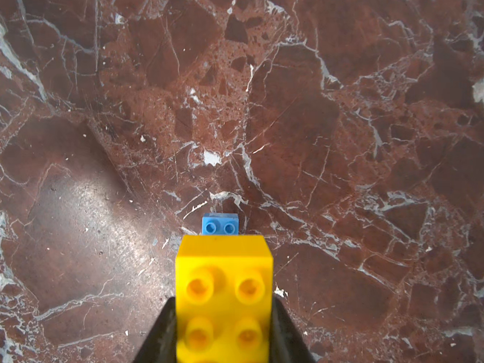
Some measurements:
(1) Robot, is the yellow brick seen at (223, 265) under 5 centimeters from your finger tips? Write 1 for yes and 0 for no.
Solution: 1
